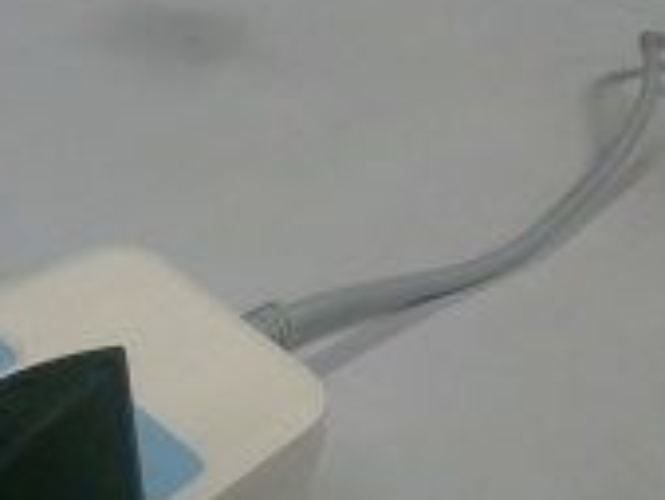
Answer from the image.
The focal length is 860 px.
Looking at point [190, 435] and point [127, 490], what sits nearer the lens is point [127, 490].
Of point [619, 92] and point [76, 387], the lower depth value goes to point [76, 387].
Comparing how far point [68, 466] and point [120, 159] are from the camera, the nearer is point [68, 466].
